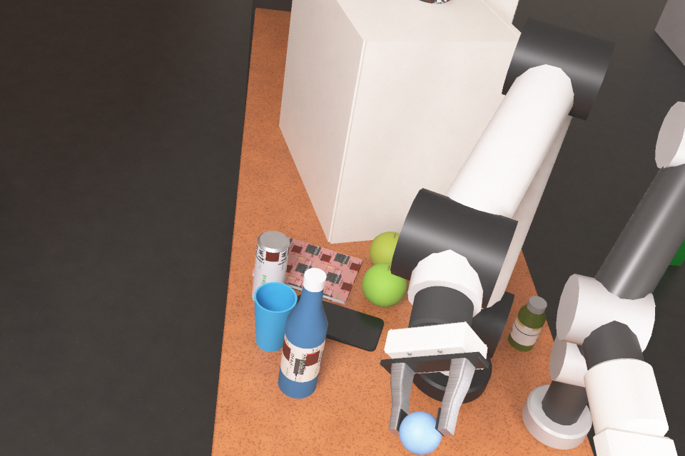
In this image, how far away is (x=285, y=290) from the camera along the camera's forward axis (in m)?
1.178

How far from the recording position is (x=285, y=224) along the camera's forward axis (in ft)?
4.749

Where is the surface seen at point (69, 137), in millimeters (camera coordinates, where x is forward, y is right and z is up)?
(2685, -983, 325)

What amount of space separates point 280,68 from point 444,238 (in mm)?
1260

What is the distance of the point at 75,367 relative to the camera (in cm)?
192.3

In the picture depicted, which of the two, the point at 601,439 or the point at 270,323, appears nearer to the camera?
the point at 601,439

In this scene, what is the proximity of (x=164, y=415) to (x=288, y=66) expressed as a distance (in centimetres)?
91.1

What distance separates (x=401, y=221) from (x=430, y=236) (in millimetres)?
662

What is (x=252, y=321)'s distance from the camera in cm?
124.2

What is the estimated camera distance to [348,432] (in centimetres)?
110.1

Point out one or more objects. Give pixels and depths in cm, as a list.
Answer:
- bottle [528,324]: 124.0 cm

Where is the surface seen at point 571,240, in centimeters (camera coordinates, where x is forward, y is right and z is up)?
(264.9, 81.3, -4.4)

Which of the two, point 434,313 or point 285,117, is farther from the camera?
point 285,117

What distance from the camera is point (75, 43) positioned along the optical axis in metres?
3.222

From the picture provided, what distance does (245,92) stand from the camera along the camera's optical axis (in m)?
3.106

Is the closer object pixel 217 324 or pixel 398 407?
pixel 398 407

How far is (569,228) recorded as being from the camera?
2.703 m

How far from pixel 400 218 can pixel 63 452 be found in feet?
3.219
